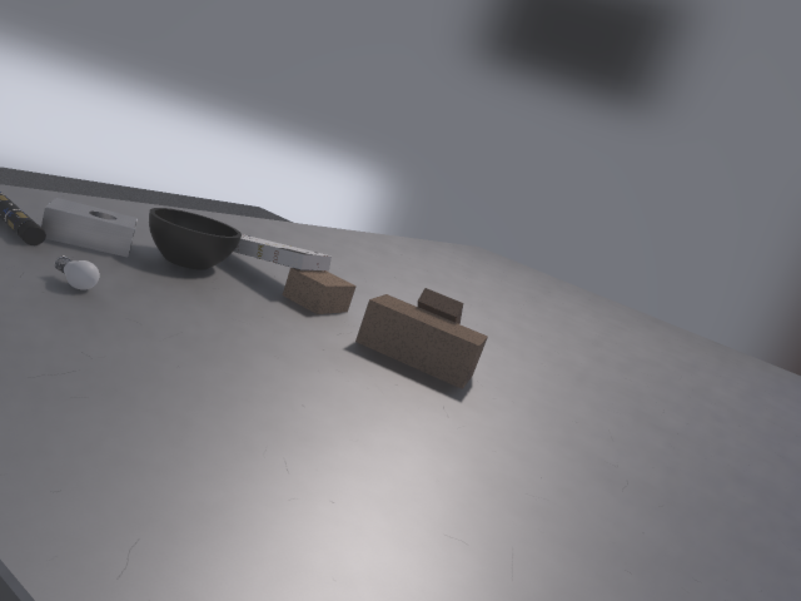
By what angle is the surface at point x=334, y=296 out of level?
~90°

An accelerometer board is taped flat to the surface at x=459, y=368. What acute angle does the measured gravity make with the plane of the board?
~0°

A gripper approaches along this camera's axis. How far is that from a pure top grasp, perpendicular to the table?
~77°

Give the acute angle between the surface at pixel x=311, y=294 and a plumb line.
~0°

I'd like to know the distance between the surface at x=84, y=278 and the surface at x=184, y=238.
~13 cm

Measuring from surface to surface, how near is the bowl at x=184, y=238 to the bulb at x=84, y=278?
~11 cm

